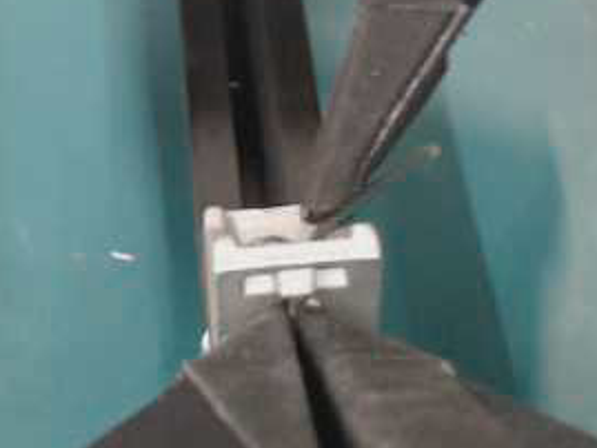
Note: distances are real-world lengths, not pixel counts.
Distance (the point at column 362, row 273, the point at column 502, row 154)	87 mm
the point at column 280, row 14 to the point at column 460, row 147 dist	49 mm
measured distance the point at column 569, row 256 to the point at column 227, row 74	67 mm
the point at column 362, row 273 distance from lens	178 mm
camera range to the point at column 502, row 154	259 mm
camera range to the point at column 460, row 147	260 mm
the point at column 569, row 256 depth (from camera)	245 mm
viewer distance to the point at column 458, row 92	268 mm
